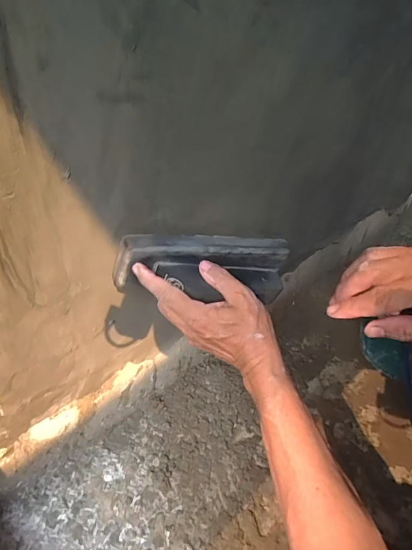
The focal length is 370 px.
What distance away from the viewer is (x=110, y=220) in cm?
40.3

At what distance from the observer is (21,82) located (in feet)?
0.904

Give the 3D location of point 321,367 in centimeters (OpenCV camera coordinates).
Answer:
(24.1, 19.3, 78.5)

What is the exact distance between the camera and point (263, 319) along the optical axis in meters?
0.378

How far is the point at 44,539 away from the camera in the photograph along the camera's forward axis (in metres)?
0.512

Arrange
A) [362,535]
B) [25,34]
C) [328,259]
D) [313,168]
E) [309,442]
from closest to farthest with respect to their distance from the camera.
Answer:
[25,34]
[362,535]
[309,442]
[313,168]
[328,259]

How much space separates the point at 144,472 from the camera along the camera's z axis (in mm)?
591

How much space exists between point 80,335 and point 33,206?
0.191 m

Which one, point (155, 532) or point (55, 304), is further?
point (155, 532)

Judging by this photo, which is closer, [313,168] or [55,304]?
[55,304]

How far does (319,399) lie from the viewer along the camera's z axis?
723 millimetres

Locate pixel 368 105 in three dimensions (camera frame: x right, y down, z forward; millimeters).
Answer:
(303, -318, 693)

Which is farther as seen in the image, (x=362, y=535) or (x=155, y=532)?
(x=155, y=532)

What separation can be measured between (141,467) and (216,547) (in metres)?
0.156

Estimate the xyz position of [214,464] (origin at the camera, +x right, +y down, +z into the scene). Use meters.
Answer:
(0.012, 0.309, 0.611)

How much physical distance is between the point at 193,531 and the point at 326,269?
63.5cm

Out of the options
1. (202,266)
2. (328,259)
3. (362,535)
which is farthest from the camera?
(328,259)

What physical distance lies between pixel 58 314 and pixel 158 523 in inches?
13.67

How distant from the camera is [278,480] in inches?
12.89

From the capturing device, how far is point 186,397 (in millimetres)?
691

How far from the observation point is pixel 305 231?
77.8 cm

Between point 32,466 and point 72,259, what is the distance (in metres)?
0.346

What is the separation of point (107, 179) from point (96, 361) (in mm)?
265
